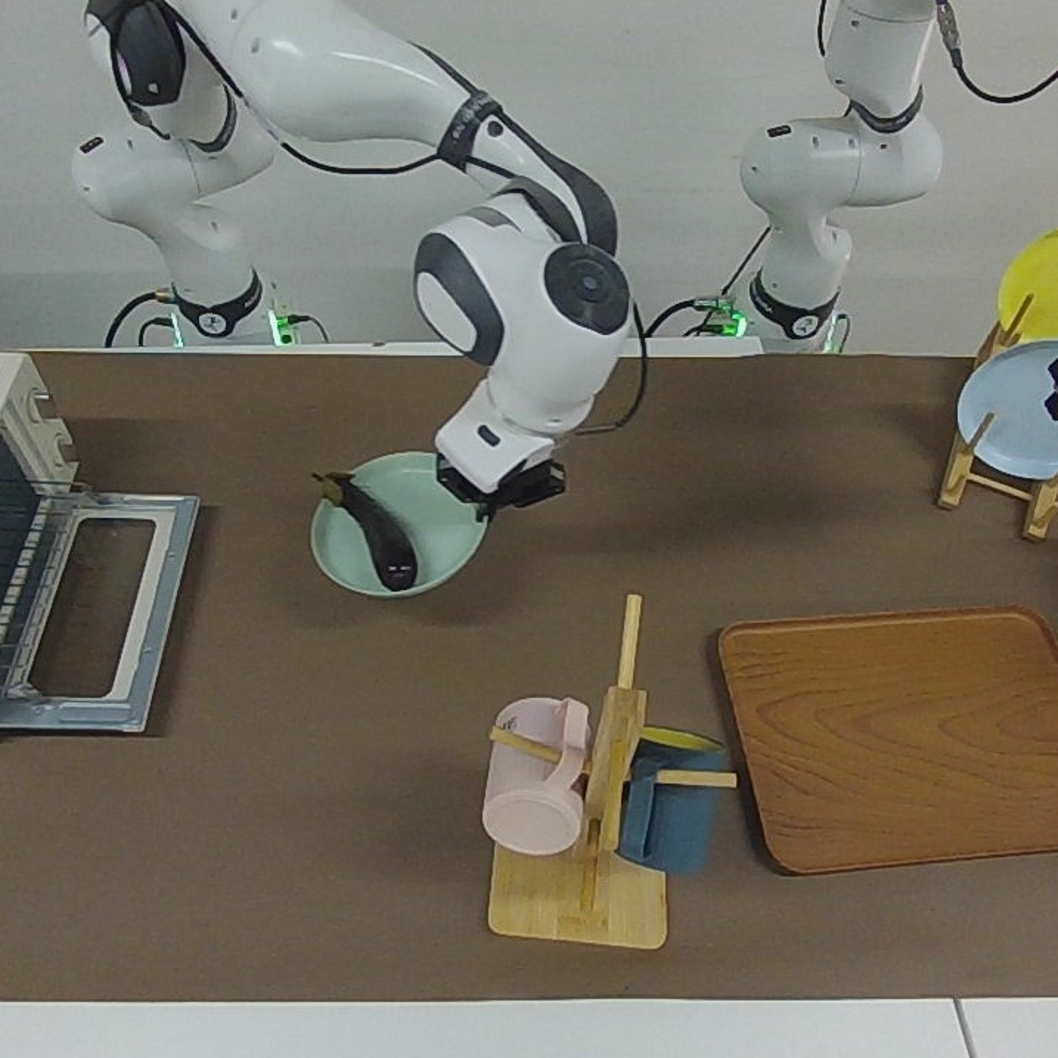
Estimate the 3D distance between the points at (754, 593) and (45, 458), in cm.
80.7
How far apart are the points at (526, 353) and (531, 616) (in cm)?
39.5
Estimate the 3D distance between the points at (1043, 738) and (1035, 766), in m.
0.035
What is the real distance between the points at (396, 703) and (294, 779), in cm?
12.5
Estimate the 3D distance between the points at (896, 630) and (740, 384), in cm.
39.7
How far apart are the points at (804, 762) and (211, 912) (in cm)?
58.3
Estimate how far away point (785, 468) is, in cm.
113.6
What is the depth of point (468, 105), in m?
0.733
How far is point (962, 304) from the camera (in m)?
1.999
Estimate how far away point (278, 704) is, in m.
0.943
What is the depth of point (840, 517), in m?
1.088
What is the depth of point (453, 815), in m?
0.877
